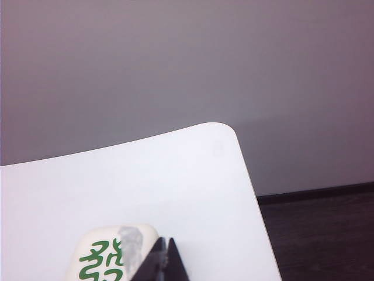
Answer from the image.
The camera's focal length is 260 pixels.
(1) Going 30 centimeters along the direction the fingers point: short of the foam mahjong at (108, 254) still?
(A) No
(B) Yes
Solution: (A) No
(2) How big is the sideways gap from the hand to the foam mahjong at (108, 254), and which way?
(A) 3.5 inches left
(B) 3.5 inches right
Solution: (A) 3.5 inches left
